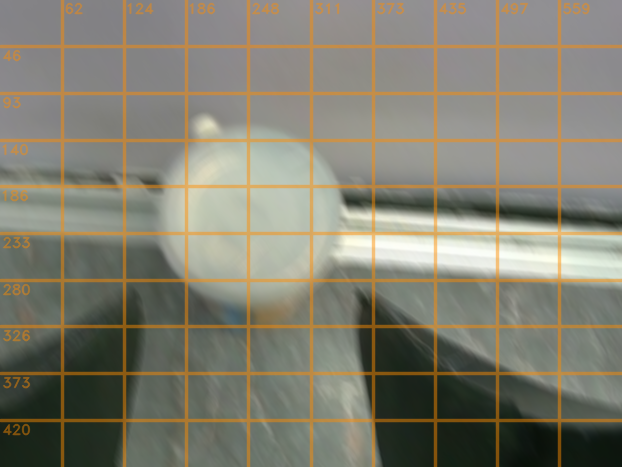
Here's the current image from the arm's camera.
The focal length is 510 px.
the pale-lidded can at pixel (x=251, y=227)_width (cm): 6.5
